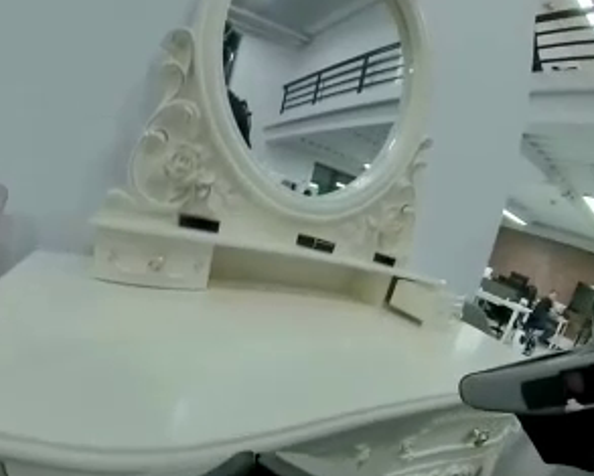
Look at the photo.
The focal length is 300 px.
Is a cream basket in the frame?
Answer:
no
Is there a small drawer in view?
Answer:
yes
